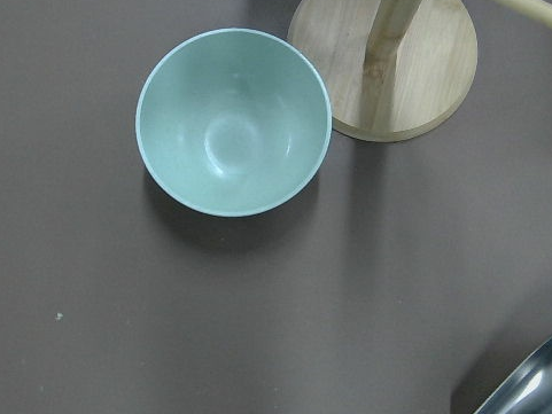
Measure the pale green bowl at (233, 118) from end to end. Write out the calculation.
Real span ~ 13.4 cm
Edges: (135, 122), (331, 122)
Span in pixels = 331 - 135 = 196 px
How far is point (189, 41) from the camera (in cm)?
37.6
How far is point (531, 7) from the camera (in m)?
0.259
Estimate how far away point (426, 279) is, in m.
0.397
